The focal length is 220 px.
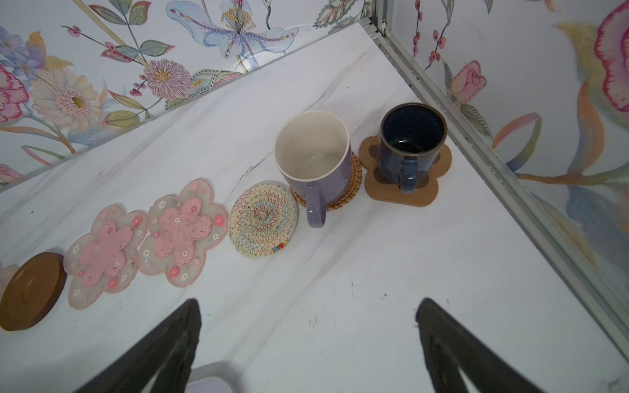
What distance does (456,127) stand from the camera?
1.082ft

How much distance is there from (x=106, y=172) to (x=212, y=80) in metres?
0.281

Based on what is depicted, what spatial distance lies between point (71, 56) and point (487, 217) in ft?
2.277

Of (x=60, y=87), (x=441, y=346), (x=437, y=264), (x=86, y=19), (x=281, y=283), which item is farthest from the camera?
(x=60, y=87)

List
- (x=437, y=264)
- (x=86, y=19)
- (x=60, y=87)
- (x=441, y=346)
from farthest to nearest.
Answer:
(x=60, y=87) → (x=86, y=19) → (x=437, y=264) → (x=441, y=346)

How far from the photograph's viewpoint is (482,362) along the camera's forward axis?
6.2 cm

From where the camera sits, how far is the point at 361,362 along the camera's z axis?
230mm

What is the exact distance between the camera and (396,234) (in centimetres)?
27.1

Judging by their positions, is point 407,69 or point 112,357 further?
point 407,69

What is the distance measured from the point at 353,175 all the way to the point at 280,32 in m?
0.353

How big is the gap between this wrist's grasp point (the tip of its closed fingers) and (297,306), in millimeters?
191

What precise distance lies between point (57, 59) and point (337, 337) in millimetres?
620

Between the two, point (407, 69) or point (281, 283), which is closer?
point (281, 283)

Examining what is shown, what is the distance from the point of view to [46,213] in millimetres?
434

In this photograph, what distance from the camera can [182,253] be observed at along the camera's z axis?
32.8 centimetres

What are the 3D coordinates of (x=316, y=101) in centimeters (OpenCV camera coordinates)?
(1.9, -14.0, 38.9)

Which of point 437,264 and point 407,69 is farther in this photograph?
point 407,69

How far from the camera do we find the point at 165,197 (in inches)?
14.81

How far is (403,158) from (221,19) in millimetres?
424

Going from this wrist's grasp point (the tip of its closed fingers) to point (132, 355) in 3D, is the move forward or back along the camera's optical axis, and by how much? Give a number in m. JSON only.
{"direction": "back", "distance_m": 0.030}

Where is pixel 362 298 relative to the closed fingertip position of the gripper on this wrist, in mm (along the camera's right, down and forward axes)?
(66, 71, 158)

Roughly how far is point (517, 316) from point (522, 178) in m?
0.179

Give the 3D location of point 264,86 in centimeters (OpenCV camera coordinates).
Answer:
(-8.3, -18.4, 43.6)

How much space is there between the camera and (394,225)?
0.276 meters

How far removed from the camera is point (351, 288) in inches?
10.21

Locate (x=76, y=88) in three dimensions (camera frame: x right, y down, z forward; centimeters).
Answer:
(-45.2, -17.8, 43.1)

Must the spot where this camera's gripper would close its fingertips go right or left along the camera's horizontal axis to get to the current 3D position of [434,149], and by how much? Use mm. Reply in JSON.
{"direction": "right", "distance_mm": 125}
